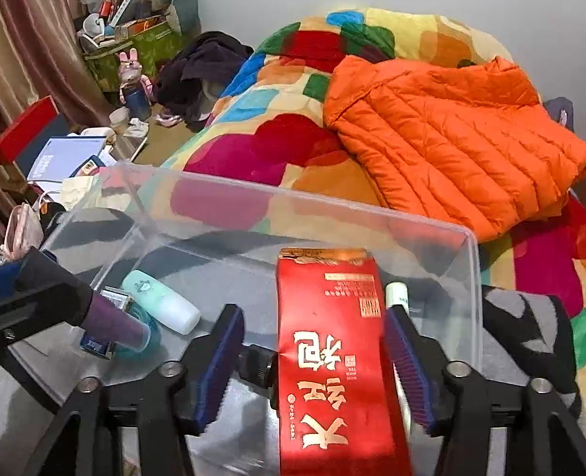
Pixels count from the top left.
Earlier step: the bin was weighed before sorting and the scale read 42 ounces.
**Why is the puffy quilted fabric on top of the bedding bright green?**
It isn't green; the puffy quilted fabric is orange.

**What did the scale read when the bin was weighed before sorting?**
42 ounces

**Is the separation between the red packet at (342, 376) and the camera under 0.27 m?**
yes

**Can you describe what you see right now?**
I see my gripper's dark jaws over a clear plastic bin holding a red packet with pale characters and several other small items, with colourful bedding behind it.

